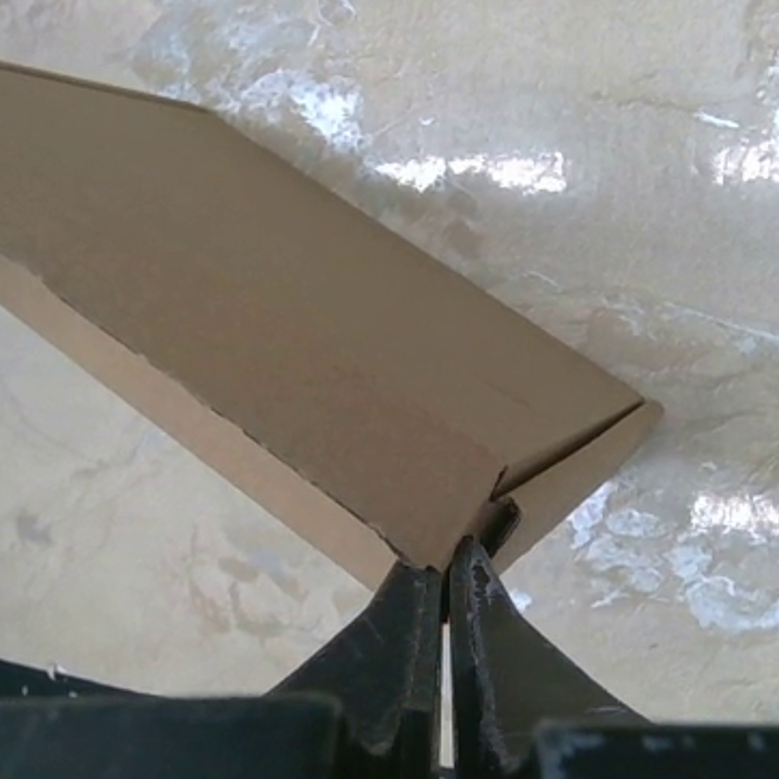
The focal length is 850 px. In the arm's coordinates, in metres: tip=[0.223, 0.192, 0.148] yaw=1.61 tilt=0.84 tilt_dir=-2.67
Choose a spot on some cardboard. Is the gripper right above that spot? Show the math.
Cardboard: at (397, 414)
Where the gripper would land: (634, 462)
Error right in the picture ≈ -0.014 m
Error up in the picture ≈ 0.025 m
Picture right, in the arm's axes = (cos(yaw), sin(yaw)) = (cos(1.61), sin(1.61)) = (-0.039, 0.999)
Picture up, in the arm's axes = (-sin(yaw), cos(yaw)) = (-0.999, -0.039)
Move = error right × picture right + error up × picture up = -0.014 × (-0.039, 0.999) + 0.025 × (-0.999, -0.039) = (-0.024, -0.015) m
Target = tip + move = (0.223, 0.192) + (-0.024, -0.015) = (0.199, 0.177) m
Distance to move = √((-0.024)² + (-0.015)²) = 0.028 m
Lined up (within 0.02 m)? 0.028 ≥ 0.02, so no
